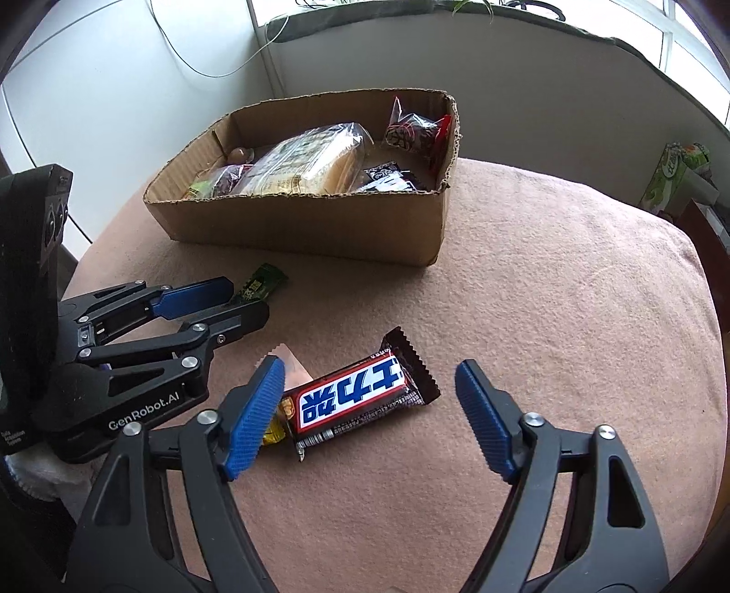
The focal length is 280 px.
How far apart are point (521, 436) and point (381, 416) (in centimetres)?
7.1

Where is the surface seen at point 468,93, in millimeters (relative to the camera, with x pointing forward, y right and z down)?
(505, 235, -452)

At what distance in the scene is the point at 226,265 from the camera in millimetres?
204

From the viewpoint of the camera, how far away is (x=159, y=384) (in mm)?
75

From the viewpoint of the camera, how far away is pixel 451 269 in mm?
176

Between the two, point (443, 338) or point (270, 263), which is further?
point (270, 263)

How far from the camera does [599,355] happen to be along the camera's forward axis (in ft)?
0.42

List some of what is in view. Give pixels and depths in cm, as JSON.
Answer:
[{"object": "chocolate bar", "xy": [361, 397], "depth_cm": 12.0}]

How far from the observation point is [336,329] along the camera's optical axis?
6.43 inches

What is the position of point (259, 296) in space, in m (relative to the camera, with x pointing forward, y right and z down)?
(0.178, -0.071, 0.005)

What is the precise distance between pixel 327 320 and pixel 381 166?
0.459 ft

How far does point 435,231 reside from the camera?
148 mm

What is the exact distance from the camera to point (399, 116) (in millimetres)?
211

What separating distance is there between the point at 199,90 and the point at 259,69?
0.23 metres

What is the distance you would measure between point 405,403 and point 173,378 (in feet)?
0.33

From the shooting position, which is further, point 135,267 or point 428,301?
point 135,267

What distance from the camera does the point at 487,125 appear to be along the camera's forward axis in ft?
1.83

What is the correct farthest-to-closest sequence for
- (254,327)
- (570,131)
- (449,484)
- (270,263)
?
1. (570,131)
2. (270,263)
3. (254,327)
4. (449,484)
